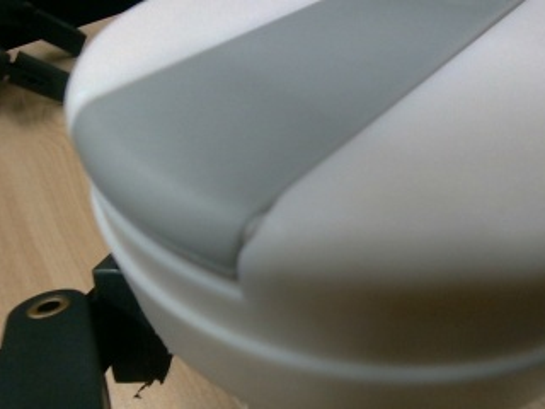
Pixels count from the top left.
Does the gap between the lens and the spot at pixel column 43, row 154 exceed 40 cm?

No.

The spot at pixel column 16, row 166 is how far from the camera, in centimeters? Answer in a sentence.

The distance between the lens and the spot at pixel column 16, row 166 is 24.9 cm.

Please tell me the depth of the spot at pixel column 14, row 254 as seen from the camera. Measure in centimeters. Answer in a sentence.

The depth of the spot at pixel column 14, row 254 is 19.5 cm.

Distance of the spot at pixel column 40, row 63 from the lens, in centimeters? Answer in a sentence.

From where the picture was taken, the spot at pixel column 40, row 63 is about 27.4 cm away.

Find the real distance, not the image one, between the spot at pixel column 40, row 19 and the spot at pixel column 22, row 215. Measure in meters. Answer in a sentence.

The spot at pixel column 40, row 19 and the spot at pixel column 22, row 215 are 0.218 m apart.

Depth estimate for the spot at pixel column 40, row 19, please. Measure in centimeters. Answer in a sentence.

Relative to the camera, the spot at pixel column 40, row 19 sits at a depth of 33.9 cm.

